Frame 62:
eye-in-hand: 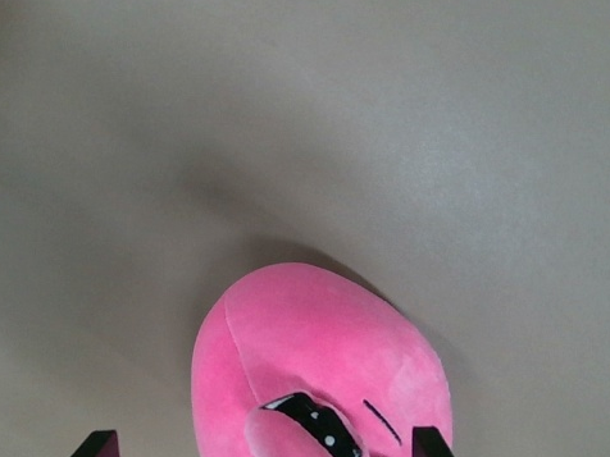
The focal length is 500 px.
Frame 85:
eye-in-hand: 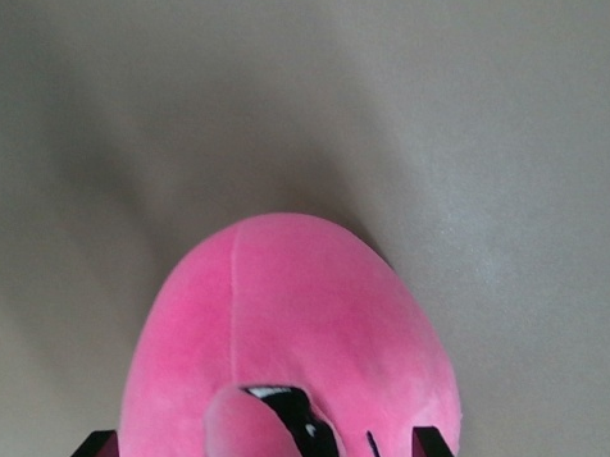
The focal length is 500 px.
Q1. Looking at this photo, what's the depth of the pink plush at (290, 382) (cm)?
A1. 16.2

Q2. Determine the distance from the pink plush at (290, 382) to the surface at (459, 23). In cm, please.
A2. 20.3

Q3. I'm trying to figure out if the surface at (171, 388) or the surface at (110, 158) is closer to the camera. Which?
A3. surface at (171, 388)

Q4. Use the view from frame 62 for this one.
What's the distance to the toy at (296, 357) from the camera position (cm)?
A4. 24.9

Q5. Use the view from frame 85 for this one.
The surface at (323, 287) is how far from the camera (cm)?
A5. 19.1

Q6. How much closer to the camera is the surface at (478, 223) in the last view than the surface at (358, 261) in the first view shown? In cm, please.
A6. 8.2

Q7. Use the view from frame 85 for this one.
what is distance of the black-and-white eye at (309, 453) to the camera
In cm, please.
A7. 14.3

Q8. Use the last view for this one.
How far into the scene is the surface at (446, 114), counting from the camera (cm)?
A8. 26.8

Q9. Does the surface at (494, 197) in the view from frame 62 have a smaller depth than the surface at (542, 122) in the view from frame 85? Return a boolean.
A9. false

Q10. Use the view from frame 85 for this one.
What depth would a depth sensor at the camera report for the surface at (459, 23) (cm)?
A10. 26.1

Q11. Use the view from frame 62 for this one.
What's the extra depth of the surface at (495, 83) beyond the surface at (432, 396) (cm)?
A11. 4.7

